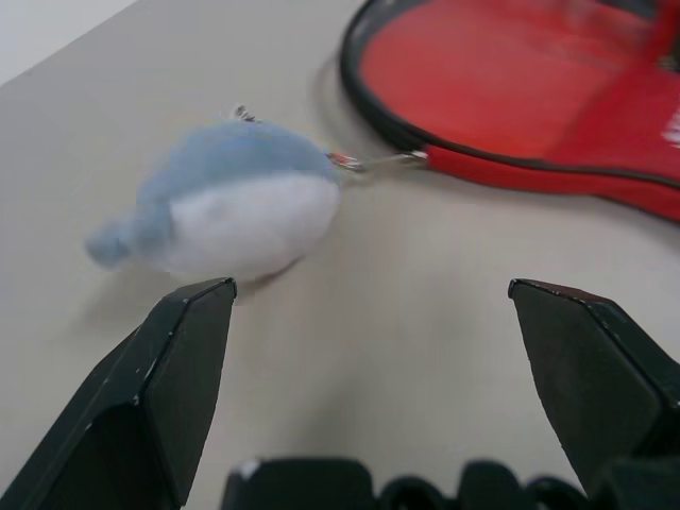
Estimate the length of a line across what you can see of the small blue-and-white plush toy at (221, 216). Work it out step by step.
Physical size ≈ 6.0 cm
Edges: (164, 163), (278, 270)
Apparent size = √((278 - 164)² + (270 - 163)²) = 156 px
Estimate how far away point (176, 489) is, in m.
0.066
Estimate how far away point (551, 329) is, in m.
0.086
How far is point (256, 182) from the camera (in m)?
0.152
